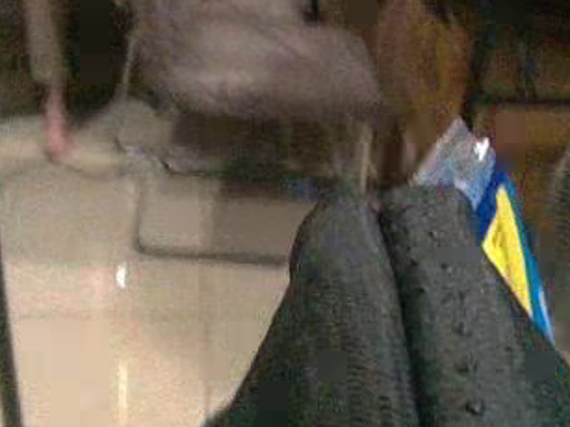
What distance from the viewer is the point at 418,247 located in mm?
80

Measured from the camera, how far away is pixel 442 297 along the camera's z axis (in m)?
0.071

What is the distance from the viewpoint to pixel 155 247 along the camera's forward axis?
159.9 centimetres

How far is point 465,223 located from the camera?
86 millimetres

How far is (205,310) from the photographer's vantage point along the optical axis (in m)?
1.461

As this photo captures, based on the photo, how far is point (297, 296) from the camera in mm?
74

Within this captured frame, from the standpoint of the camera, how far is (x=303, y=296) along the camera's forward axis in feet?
0.241

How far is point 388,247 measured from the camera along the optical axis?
0.083 meters

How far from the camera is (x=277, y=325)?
0.074m
